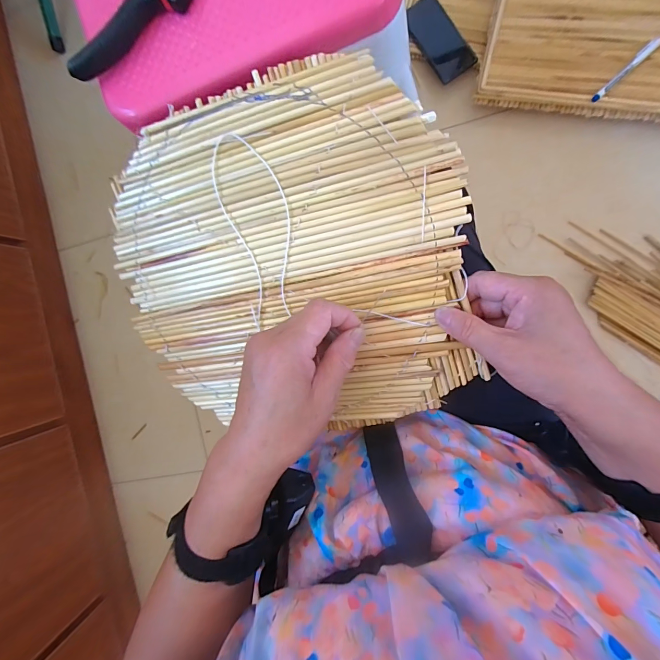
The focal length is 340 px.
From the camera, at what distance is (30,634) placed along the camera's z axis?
22.41 inches

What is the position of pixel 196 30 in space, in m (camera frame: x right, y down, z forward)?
(-0.107, -0.241, 0.273)

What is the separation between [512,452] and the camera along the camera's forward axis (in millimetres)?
296

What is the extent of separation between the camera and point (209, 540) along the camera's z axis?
8.91 inches

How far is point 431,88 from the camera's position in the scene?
2.096 feet

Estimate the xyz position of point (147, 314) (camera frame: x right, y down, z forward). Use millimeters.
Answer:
(-169, -14, 316)

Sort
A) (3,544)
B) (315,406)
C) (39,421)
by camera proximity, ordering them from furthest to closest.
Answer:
(39,421) > (3,544) > (315,406)

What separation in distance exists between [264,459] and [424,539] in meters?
0.128

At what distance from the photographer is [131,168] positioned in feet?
0.906

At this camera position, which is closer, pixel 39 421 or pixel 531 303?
pixel 531 303

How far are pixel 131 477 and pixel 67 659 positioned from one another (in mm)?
301

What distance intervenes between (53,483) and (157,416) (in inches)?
8.38

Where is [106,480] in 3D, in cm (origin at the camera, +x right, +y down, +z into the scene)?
(-49.3, 33.2, 75.4)

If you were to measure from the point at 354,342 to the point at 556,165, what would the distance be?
0.622 meters

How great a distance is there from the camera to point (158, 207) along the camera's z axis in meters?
0.283

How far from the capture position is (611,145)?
58.9 cm

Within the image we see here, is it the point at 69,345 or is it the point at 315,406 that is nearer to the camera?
the point at 315,406

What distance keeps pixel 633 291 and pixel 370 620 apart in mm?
689

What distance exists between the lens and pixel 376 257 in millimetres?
259

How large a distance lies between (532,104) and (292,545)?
750 mm

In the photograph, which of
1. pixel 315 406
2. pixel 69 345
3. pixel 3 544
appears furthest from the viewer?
pixel 69 345

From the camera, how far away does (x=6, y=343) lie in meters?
0.640

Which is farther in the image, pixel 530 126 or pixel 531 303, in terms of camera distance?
pixel 530 126
